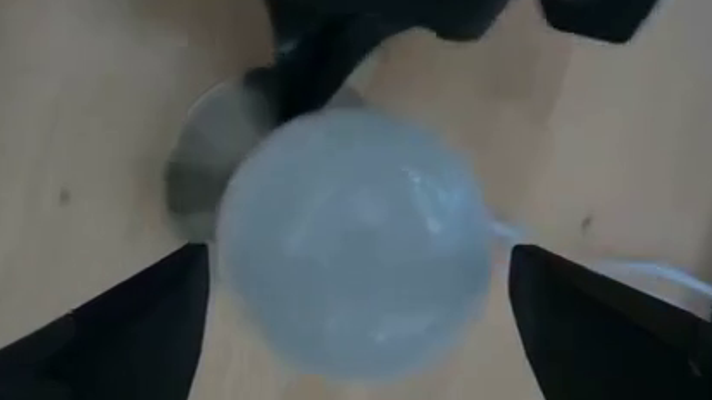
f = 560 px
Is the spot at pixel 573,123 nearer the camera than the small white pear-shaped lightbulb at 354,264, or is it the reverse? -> The small white pear-shaped lightbulb at 354,264 is nearer.
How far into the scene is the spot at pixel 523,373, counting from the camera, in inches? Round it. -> It's about 11 inches away.
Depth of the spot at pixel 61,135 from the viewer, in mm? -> Roughly 220 millimeters from the viewpoint.
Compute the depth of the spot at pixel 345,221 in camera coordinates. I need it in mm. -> Somewhere near 122 millimeters.
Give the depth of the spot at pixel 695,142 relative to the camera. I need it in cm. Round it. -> I'd say 30 centimeters.
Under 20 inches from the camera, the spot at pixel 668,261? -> yes
